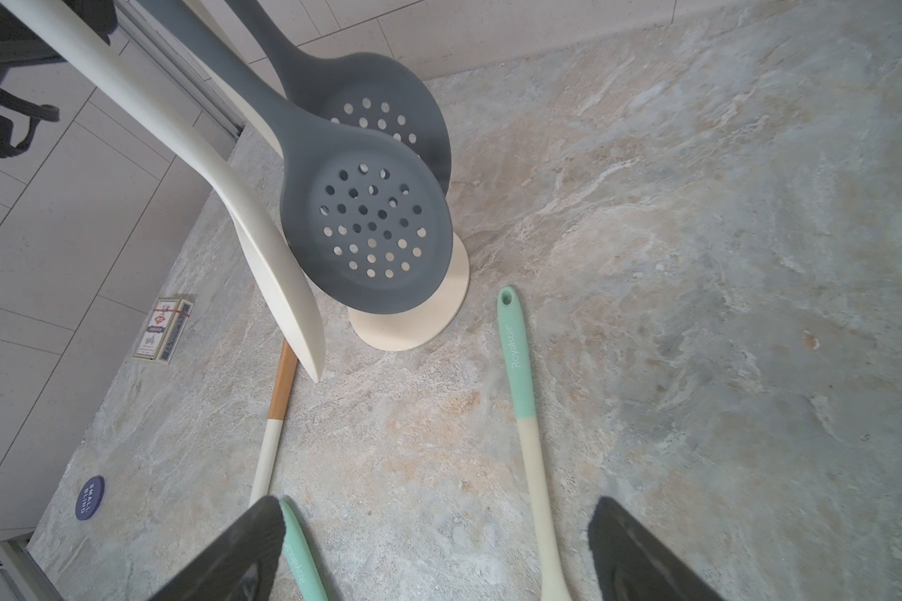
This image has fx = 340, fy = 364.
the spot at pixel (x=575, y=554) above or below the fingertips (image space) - below
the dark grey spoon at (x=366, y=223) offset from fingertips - left 4.4 centimetres, then up 4.2 centimetres, then forward 15.2 centimetres
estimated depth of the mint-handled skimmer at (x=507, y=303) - 30.0 centimetres
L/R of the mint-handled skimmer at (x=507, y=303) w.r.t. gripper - right
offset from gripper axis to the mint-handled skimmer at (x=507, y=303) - right 6.3 centimetres, then down 3.6 centimetres
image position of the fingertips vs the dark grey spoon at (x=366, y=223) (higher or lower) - lower
